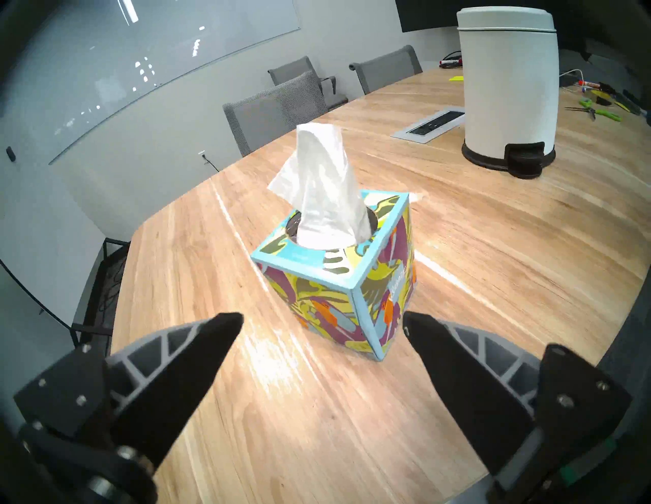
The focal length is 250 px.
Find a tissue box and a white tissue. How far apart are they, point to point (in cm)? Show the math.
Tissue box: at (349, 294), depth: about 17.0 cm
White tissue: at (317, 182), depth: about 18.4 cm
Gap in the image plane: about 8.5 cm
Depth gap = 18.4 - 17.0 = 1.4 cm
Distance = sqrt(gap in the image plane^2 + depth gap^2) = sqrt(8.5^2 + 1.4^2) = 8.6 cm
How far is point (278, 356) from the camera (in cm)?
28.7
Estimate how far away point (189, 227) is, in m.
0.622
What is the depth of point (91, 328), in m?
1.324
